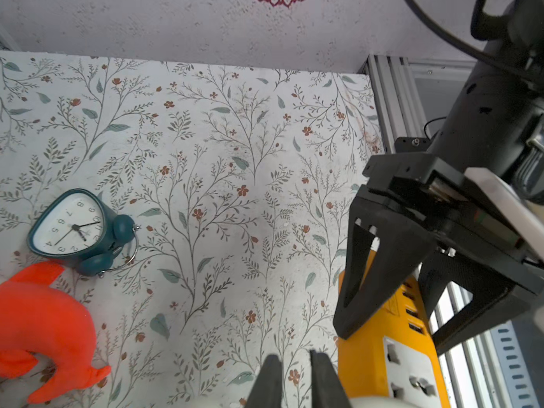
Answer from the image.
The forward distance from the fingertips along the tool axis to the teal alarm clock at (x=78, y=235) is 21 cm.
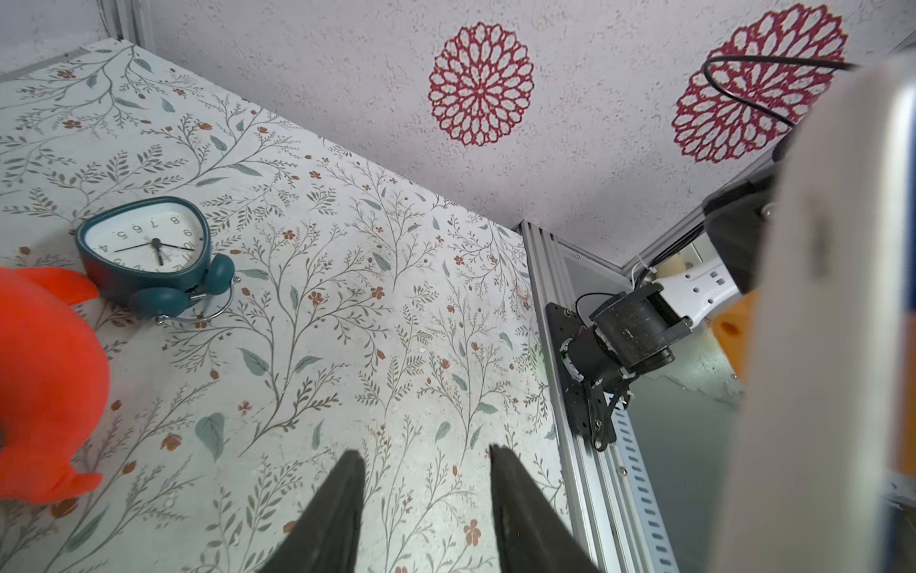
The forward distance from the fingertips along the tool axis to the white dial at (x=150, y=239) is 18 cm.
